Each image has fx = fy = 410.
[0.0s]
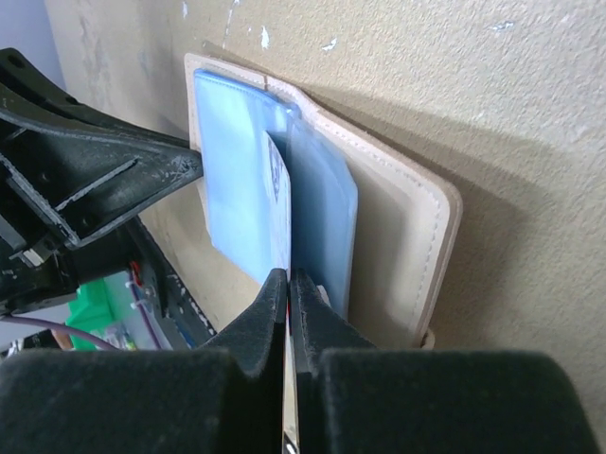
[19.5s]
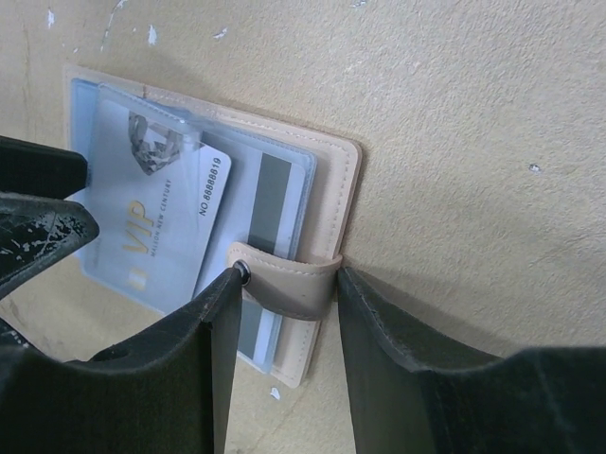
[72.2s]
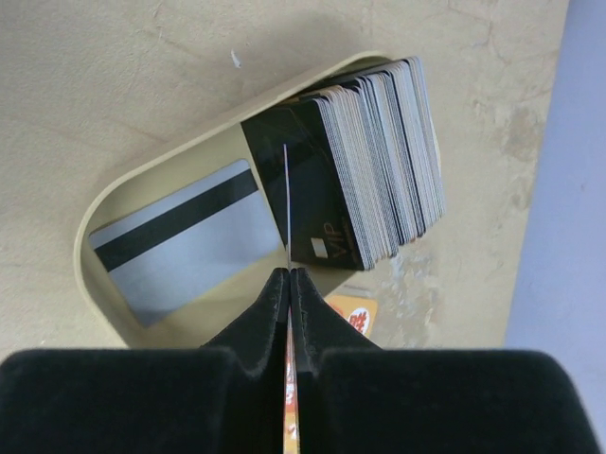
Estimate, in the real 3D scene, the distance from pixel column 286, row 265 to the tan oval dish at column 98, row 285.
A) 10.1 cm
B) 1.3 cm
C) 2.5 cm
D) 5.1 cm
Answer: A) 10.1 cm
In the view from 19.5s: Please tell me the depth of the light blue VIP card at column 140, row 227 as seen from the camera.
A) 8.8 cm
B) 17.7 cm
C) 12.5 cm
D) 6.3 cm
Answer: B) 17.7 cm
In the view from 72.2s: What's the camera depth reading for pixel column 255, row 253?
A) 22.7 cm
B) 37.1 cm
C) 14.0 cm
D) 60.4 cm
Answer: A) 22.7 cm
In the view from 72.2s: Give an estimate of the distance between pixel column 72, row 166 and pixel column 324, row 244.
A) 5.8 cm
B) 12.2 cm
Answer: B) 12.2 cm
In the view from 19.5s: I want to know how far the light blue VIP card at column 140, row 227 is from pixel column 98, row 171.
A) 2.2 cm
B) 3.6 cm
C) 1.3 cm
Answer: B) 3.6 cm
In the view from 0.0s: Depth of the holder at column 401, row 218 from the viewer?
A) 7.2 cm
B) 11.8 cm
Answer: B) 11.8 cm
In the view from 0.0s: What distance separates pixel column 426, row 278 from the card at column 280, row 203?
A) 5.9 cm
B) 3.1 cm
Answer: A) 5.9 cm
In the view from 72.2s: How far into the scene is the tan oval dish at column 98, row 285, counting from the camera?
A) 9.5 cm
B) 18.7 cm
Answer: B) 18.7 cm
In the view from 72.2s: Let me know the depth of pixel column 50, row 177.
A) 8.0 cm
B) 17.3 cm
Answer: B) 17.3 cm
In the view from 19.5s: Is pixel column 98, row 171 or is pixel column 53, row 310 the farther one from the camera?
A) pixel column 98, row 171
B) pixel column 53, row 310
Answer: B) pixel column 53, row 310
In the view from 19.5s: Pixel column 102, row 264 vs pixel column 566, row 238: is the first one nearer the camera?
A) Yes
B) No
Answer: B) No
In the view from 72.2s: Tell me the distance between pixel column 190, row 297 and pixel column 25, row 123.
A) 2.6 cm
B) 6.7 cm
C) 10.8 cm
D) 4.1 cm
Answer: C) 10.8 cm
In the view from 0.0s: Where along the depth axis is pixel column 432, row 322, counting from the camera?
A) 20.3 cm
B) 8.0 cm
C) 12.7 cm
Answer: C) 12.7 cm
